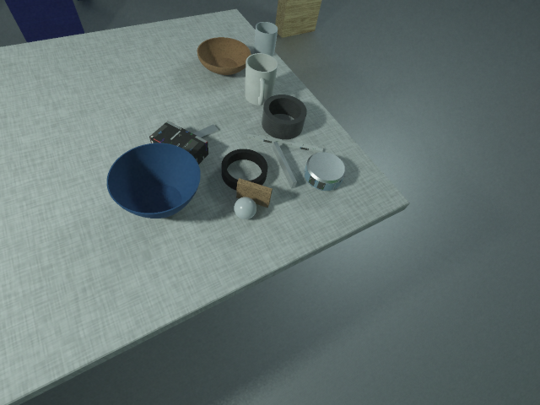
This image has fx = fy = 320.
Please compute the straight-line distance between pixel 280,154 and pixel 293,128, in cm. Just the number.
7.7
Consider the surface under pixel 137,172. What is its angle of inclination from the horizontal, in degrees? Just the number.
61
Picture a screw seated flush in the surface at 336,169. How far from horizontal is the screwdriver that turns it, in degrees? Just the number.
90
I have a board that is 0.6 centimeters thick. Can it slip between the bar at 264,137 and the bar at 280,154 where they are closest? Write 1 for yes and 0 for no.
1
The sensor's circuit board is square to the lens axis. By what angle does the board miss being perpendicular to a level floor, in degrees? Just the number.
56
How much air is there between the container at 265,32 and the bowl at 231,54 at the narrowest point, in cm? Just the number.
4.3
